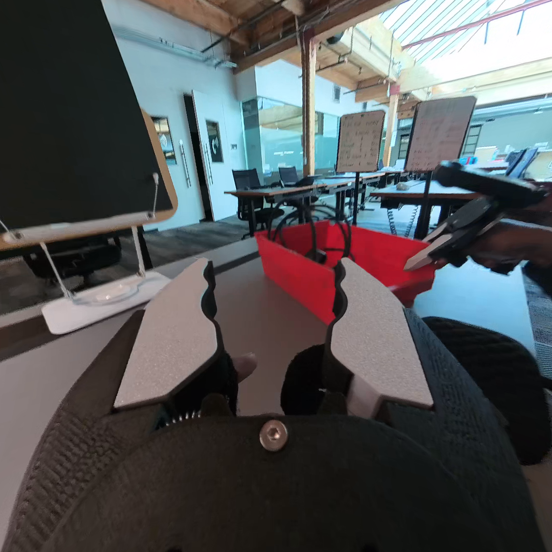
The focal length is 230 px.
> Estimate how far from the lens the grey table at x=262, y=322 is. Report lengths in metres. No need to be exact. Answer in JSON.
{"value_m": 0.38}
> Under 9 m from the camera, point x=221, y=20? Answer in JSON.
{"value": true}
